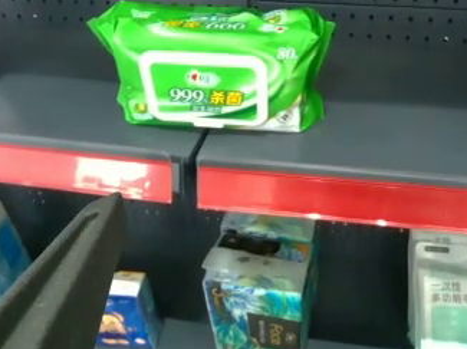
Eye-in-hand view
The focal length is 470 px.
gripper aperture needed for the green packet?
11.0cm
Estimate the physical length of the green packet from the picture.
18.3cm
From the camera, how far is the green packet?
41.1cm
